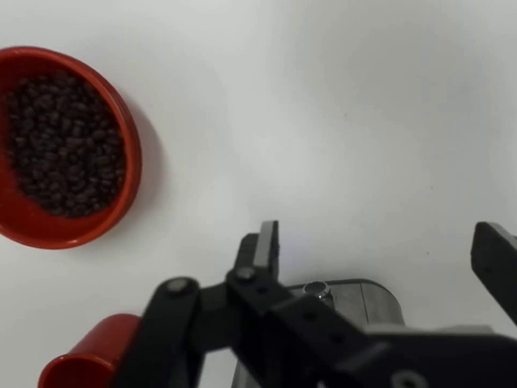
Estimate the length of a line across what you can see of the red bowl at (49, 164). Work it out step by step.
True span ≈ 16.7 cm
Opposite edges: (49, 50), (49, 249)
Span in pixels = 249 − 50 = 199 px
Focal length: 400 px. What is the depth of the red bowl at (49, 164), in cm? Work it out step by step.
Distance from the camera = focal length × true span / span in pixels = 400 × 16.7 / 199 = 33.6 cm
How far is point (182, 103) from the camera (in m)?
0.374
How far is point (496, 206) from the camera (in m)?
0.373
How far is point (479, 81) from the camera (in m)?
0.348
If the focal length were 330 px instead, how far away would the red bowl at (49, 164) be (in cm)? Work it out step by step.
Distance from the camera = focal length × true span / span in pixels = 330 × 16.7 / 199 = 27.7 cm
